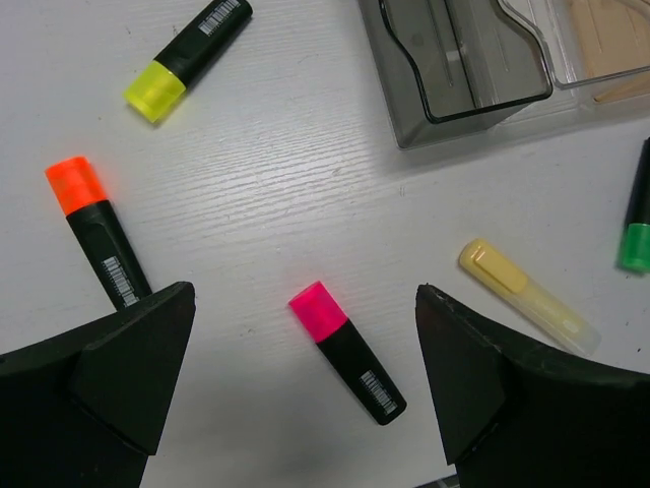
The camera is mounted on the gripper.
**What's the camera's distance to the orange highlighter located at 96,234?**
roughly 246 millimetres

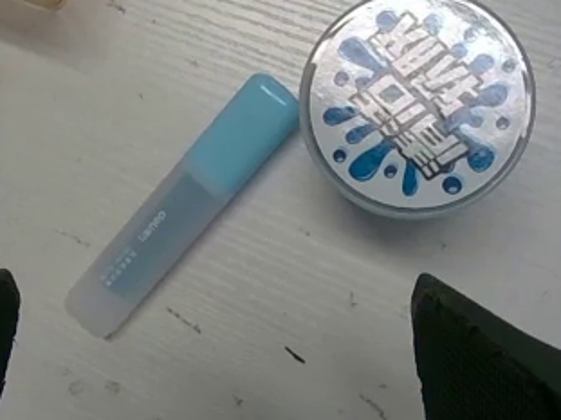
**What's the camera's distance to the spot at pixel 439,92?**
roughly 194 millimetres

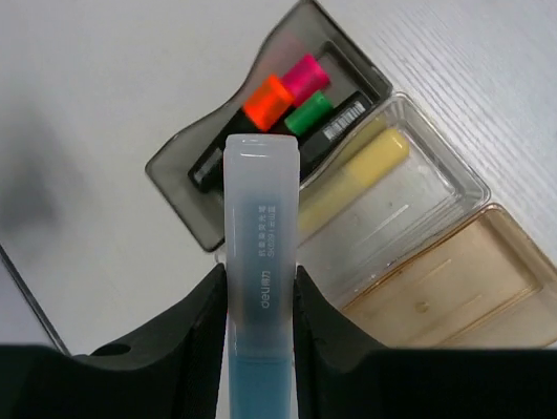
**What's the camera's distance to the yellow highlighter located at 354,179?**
roughly 293 millimetres

